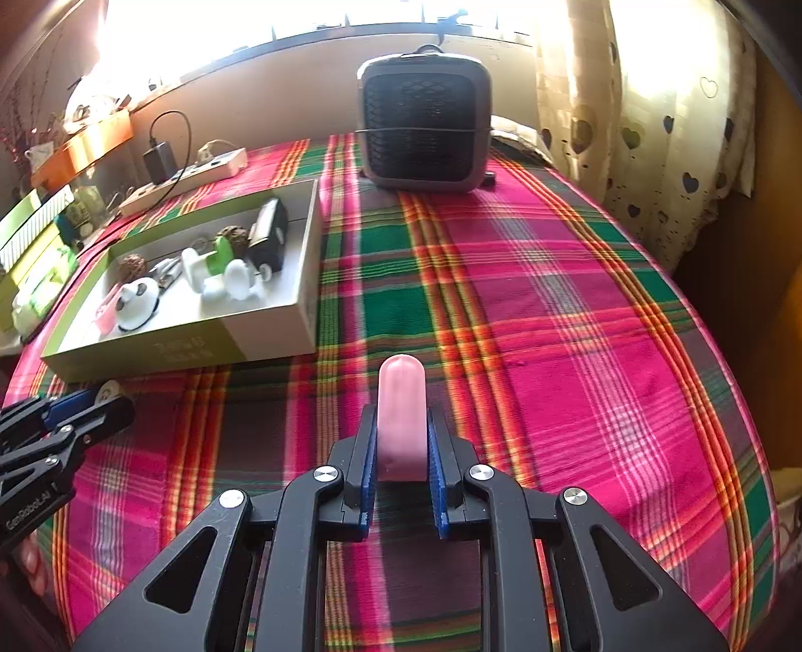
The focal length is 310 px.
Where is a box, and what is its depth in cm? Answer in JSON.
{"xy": [270, 336], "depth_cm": 13.6}
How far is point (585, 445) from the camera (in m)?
0.115
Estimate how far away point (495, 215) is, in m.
0.239
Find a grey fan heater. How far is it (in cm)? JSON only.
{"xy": [426, 125], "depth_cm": 20.9}
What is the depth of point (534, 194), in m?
0.271
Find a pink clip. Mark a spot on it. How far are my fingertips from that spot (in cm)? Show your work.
Where the fingertips would meet: at (400, 421), depth ≈ 12.9 cm
Pink clip: at (401, 416), depth ≈ 10.8 cm
Ahead = object depth - fingertip depth = 10.8 - 12.9 = -2.1 cm
Right of the fingertips ≈ 0.0 cm
Down from the fingertips ≈ -0.8 cm
Straight-line distance = sqrt(ahead^2 + right^2 + down^2) = sqrt((-2.1)^2 + 0.0^2 + (-0.8)^2) = 2.2 cm
